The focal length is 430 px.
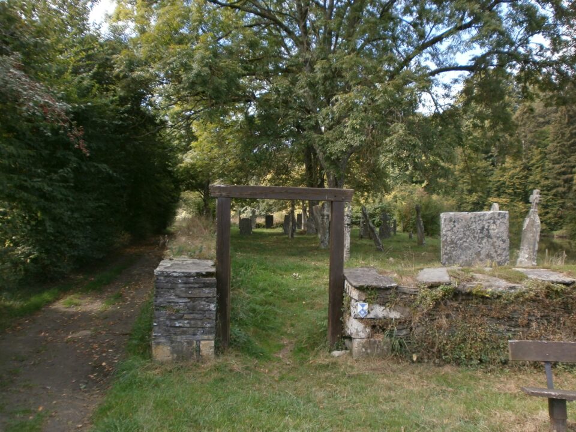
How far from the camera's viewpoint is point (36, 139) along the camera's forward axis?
9.52m

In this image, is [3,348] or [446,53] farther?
[446,53]

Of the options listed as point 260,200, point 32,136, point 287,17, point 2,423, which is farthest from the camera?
point 260,200

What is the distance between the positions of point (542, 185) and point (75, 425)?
112 ft

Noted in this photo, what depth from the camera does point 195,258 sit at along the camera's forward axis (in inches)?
292

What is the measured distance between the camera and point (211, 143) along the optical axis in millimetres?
18594

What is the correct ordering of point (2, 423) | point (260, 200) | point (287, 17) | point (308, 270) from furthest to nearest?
point (260, 200) → point (287, 17) → point (308, 270) → point (2, 423)

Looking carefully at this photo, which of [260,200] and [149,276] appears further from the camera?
[260,200]

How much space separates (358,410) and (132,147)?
12.7m

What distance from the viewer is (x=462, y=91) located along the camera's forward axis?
14727 millimetres

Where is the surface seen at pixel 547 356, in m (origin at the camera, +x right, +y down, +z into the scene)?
(2.42, 1.31, 4.01)

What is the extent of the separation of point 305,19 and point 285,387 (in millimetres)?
15097

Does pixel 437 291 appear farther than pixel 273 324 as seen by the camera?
No

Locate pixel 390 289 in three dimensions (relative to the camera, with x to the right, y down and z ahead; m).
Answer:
(1.43, 1.03, 6.02)

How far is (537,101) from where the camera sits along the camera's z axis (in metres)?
19.8

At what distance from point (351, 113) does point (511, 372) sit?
332 inches

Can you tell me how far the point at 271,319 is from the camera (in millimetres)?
7566

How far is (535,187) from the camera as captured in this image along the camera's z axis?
1241 inches

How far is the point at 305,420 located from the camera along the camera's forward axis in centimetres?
430

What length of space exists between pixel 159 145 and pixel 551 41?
46.7 ft

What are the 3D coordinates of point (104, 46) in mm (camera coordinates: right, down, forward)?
(-6059, -5585, 14148)

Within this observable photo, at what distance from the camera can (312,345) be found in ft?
21.7

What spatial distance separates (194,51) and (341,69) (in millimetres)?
4622
